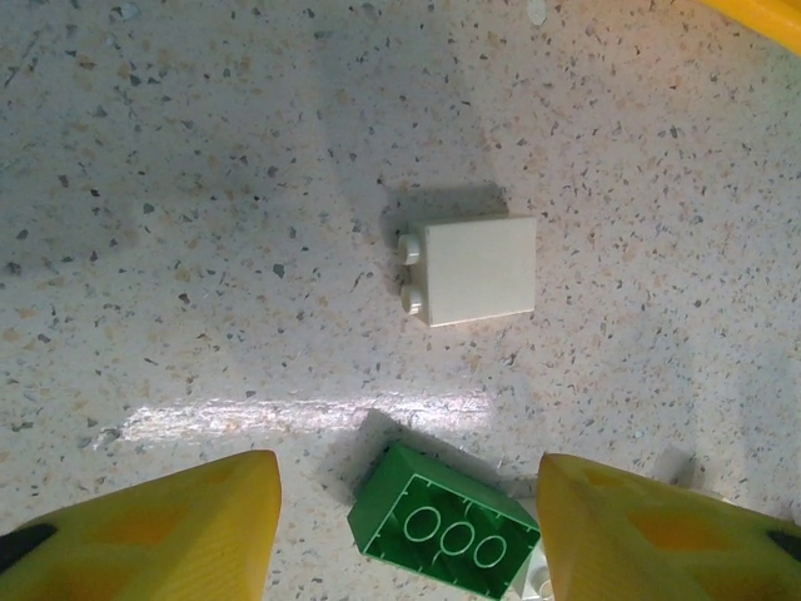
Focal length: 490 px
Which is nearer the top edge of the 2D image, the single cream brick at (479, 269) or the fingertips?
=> the single cream brick at (479, 269)
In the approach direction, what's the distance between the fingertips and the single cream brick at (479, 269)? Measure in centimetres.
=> ~7.3cm
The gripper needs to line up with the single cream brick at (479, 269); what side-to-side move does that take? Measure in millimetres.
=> 22mm to the right
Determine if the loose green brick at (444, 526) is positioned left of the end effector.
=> nope
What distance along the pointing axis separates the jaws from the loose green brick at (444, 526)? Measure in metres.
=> ~0.044m
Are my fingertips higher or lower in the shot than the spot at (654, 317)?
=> lower
